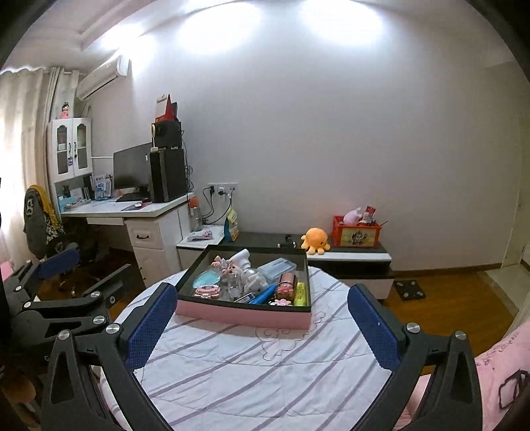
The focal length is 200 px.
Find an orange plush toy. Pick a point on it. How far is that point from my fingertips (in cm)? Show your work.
Where the fingertips would meet: at (262, 283), depth ≈ 12.9 cm
Orange plush toy: at (315, 240), depth ≈ 125.6 cm
Forward = object depth − fingertip depth = 125.6 − 12.9 = 112.7 cm
Right of the fingertips ≈ 34.5 cm
Down from the fingertips ≈ 4.5 cm
Straight-line distance = √(forward² + right² + down²) = √(112.7² + 34.5² + 4.5²) = 117.9 cm
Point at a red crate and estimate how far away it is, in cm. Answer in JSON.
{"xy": [346, 235], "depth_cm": 129.3}
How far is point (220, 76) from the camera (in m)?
1.24
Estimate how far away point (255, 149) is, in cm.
140.7
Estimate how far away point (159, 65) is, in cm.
125.1
